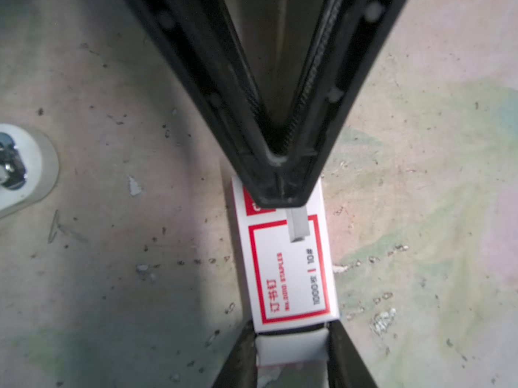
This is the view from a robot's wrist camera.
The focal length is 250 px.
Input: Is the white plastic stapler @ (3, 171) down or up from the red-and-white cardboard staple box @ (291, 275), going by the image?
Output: up
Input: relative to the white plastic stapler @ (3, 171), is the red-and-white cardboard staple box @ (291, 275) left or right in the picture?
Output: right
